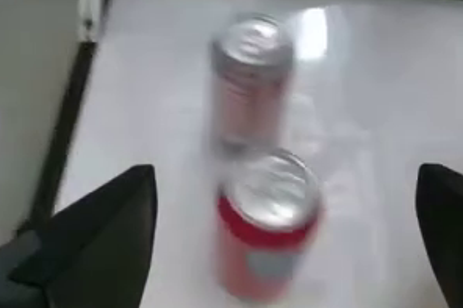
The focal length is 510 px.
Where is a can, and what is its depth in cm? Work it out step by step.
Position in the image: (268, 194)
Opposite edges: (219, 225), (316, 225)
Size in pixels = 316 - 219 = 97 px
Physical size ≈ 5.8 cm
Depth = focal length * physical size / size in pixels = 510 * 5.8 / 97 = 30.5 cm
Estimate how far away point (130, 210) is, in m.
0.088
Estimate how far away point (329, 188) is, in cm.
44.3
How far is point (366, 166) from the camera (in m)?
0.461
